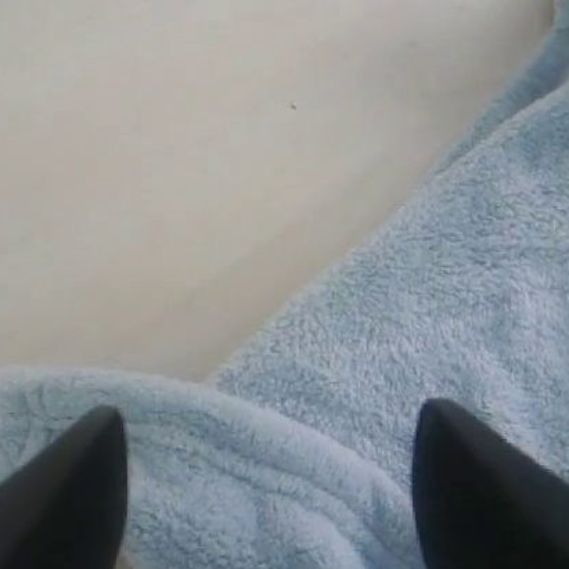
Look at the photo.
- fingertips to the towel at pixel (496, 319), forward component along the tool axis only?
- 13.5 centimeters
- Tell me which way, left or right, the TCP should go for the towel at pixel (496, 319).
- right
